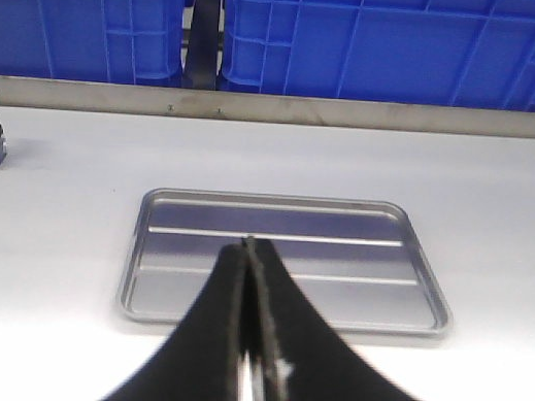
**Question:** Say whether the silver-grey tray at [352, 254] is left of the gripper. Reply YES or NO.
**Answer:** NO

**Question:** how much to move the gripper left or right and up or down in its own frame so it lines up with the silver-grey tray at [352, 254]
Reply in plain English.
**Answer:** You'd move 3.5 in right and 6.4 in down.

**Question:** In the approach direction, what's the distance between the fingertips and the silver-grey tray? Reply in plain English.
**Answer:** About 10.3 in, forward only.

